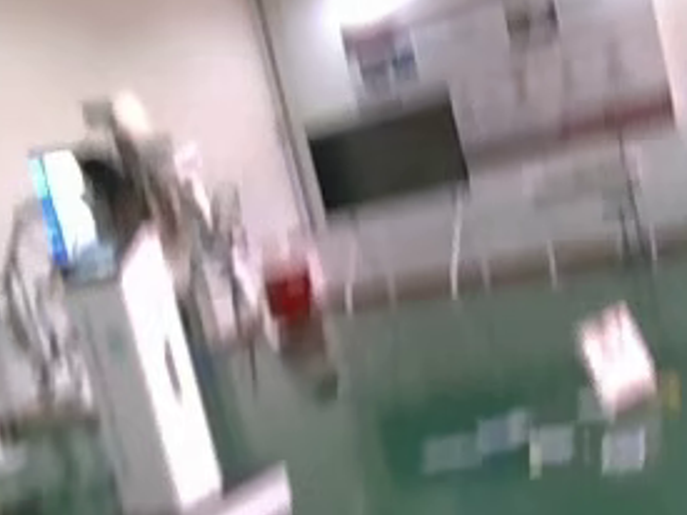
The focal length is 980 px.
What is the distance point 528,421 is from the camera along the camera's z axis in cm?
417.5

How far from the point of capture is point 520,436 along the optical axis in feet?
13.124

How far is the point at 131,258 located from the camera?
3.136 meters

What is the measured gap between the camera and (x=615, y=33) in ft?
24.227

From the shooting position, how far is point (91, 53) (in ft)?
25.955

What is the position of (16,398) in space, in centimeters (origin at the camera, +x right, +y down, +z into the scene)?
(-225.8, 98.4, 706.1)

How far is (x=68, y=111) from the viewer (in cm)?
772.2

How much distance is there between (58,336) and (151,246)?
4.447 metres

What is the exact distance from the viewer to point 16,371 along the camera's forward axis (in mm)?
7072

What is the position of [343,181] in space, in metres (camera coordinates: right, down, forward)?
(0.016, -0.654, 8.482)

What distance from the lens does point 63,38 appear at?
7.762 metres

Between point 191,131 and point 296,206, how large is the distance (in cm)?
126.7

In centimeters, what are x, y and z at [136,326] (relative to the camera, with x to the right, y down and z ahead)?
(-63.2, 21.3, 310.6)

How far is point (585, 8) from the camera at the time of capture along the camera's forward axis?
294.07 inches
